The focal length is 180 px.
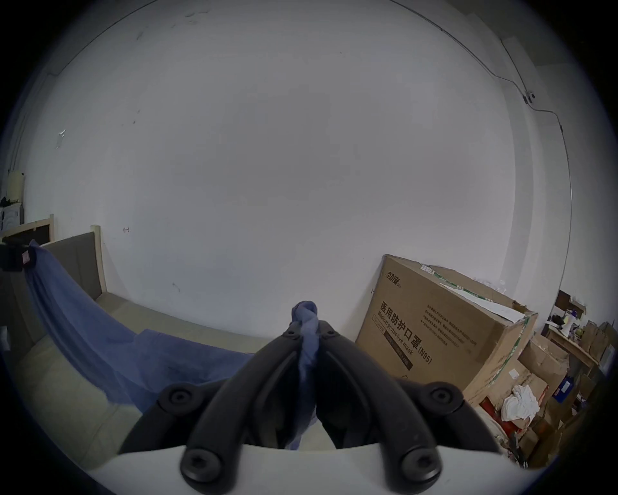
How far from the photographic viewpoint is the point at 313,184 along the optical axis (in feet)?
2.20

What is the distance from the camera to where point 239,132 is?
1.922 ft

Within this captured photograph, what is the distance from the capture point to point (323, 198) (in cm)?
68.6

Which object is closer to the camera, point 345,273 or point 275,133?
point 275,133

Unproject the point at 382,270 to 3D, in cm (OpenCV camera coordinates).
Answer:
(33.7, 10.6, 79.0)

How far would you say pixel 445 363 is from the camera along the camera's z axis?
0.33 m

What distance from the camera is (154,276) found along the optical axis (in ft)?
2.16

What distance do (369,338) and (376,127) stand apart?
94.3 cm

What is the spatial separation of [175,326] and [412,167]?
130.5 centimetres

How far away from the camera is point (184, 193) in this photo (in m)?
0.61

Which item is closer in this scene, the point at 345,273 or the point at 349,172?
the point at 349,172

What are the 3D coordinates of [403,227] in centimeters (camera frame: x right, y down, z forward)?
(43.1, -9.3, 75.6)

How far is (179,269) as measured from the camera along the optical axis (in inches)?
26.45

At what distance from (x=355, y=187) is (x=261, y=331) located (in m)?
0.76

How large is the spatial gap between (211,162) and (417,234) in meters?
0.95

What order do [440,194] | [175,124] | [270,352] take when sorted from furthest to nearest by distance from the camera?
1. [440,194]
2. [175,124]
3. [270,352]

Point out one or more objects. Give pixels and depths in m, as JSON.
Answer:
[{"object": "cardboard box", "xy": [441, 331], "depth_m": 0.391}]

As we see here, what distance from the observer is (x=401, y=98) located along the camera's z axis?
2.003ft
